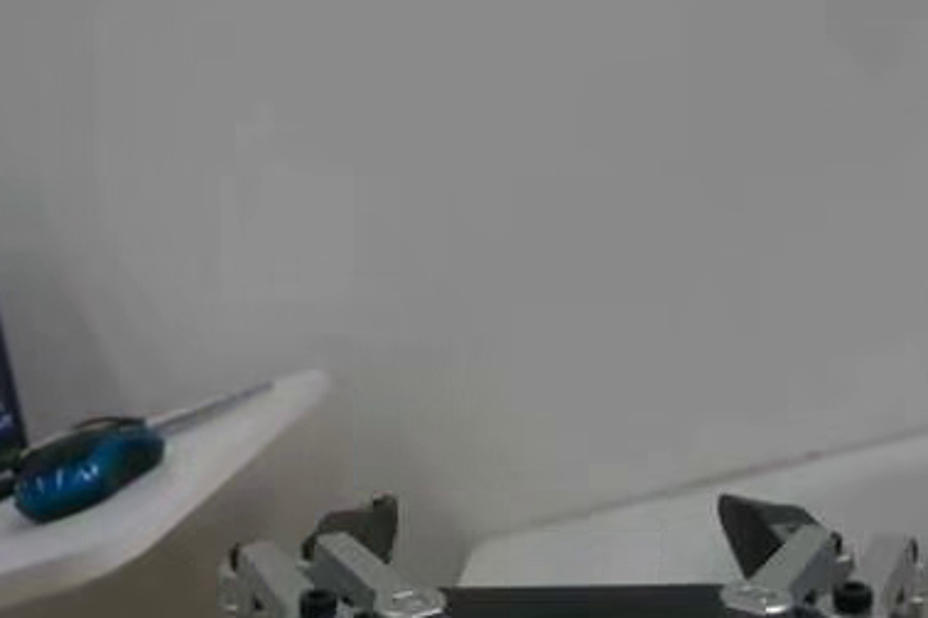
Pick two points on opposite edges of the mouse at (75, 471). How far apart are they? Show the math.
Physical size ≈ 8.1 cm
Edges: (16, 501), (154, 432)
Size in the image = √((154 - 16)² + (501 - 432)²) = 154 px
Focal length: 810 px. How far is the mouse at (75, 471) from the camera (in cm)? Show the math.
Distance from the camera = focal length · physical size / size in the image = 810 · 8.1 / 154 = 42.6 cm
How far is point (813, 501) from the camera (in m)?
0.637
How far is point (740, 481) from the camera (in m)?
0.712
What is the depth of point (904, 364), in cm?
69.1
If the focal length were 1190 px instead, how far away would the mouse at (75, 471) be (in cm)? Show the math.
Distance from the camera = focal length · physical size / size in the image = 1190 · 8.1 / 154 = 62.6 cm
